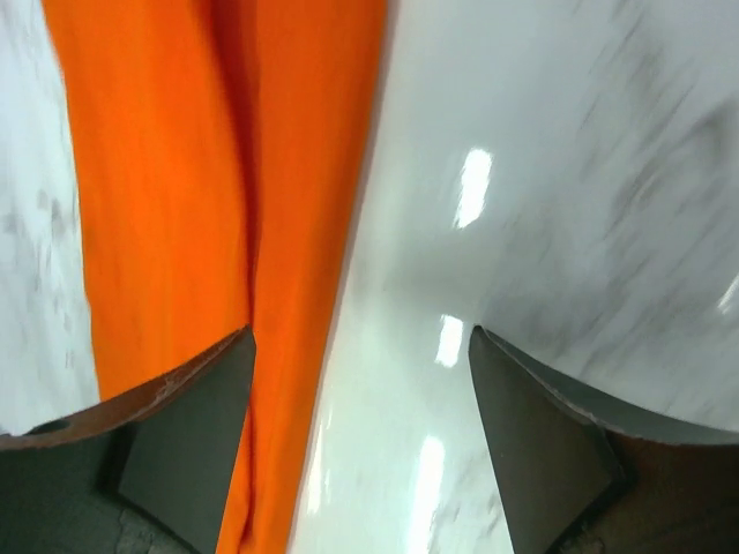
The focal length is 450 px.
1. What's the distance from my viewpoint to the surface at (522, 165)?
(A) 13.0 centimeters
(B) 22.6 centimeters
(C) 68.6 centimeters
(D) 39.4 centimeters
(A) 13.0 centimeters
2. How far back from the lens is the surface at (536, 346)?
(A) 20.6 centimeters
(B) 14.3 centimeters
(B) 14.3 centimeters
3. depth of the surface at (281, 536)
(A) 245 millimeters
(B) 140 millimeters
(A) 245 millimeters
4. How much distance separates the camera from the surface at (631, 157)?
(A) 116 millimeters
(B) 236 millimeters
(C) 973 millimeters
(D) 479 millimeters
(A) 116 millimeters
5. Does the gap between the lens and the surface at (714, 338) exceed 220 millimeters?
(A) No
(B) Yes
(A) No
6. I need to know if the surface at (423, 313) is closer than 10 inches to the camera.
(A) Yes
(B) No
(A) Yes
